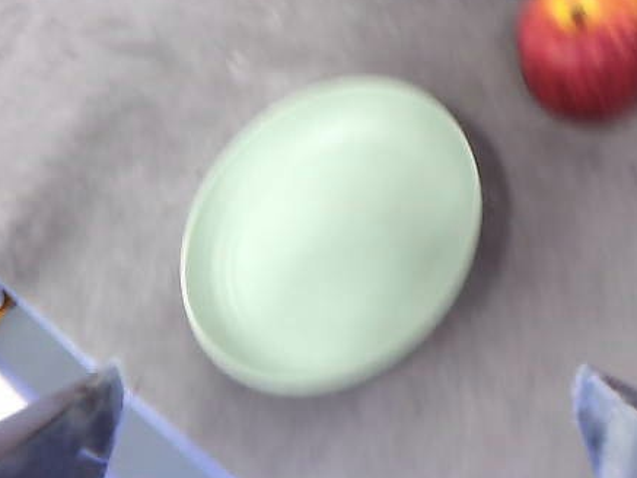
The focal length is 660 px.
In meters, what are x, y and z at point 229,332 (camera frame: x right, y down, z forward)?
(-0.056, 0.059, 0.417)

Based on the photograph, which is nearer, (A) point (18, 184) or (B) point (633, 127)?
(B) point (633, 127)

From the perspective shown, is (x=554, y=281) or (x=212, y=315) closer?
(x=554, y=281)

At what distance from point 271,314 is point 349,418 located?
0.288 ft

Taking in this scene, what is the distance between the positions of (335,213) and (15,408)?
271 millimetres

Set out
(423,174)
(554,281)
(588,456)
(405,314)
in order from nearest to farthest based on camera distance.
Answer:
(588,456), (554,281), (405,314), (423,174)

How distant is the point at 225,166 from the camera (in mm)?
471

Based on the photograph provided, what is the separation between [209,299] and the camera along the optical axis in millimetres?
432

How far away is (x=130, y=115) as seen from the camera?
1.851 feet

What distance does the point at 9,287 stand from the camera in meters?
0.537

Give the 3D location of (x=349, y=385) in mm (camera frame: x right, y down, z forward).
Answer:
(17, 83, 368)

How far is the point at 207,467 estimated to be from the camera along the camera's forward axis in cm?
38.9

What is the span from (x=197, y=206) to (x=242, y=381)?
0.427 feet

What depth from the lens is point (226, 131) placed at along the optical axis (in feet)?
1.651

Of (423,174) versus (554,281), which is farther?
(423,174)

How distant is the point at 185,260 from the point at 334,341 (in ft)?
0.391

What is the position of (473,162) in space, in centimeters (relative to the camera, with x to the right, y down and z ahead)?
(8.9, -4.4, 37.5)

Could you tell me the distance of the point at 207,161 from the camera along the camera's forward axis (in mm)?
500

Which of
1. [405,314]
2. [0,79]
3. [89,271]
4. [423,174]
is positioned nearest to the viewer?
[405,314]

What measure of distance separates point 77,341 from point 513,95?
0.342 metres

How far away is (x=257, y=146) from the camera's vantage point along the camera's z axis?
0.476 metres

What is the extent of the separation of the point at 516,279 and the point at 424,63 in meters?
0.174

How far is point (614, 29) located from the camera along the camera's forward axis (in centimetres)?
31.1
